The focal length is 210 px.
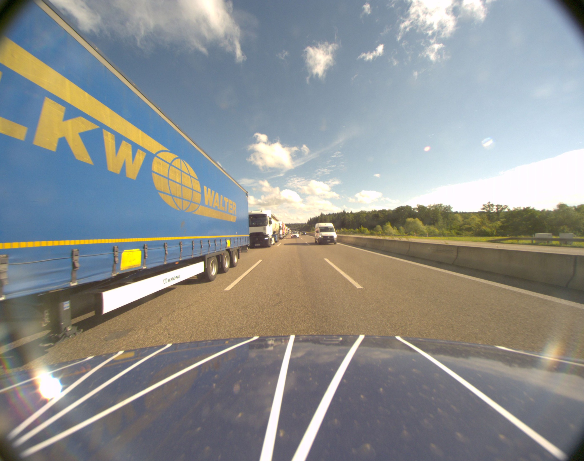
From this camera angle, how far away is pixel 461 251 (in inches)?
325

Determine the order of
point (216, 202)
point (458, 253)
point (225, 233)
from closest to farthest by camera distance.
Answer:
1. point (216, 202)
2. point (225, 233)
3. point (458, 253)

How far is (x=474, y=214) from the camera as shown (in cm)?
6961

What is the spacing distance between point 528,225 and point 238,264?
239ft

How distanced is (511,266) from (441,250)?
3.01 m

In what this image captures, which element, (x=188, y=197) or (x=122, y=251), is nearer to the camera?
(x=122, y=251)

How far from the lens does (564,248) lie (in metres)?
16.1

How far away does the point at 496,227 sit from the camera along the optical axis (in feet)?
174

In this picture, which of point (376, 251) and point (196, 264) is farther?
point (376, 251)

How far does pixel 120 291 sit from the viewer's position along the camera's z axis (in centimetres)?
368

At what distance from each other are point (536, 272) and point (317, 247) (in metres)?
14.4

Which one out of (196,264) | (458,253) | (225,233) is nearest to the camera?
(196,264)

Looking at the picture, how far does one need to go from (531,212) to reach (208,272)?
251ft

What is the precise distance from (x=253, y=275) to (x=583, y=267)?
9.01 metres

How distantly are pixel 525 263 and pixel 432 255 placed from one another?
3.97 metres

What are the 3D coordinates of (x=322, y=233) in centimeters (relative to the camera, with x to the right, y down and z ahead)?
(358, 9, 2454)

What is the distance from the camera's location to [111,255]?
2906mm

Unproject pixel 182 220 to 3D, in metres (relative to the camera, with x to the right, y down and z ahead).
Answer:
(-2.65, -0.30, 4.91)

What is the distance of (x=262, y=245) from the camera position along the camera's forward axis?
65.8 feet

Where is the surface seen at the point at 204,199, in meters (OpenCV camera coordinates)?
(-2.66, -1.00, 6.19)

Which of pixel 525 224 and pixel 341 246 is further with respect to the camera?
pixel 525 224

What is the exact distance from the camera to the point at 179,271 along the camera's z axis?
5656 mm

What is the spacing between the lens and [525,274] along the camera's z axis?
589 cm
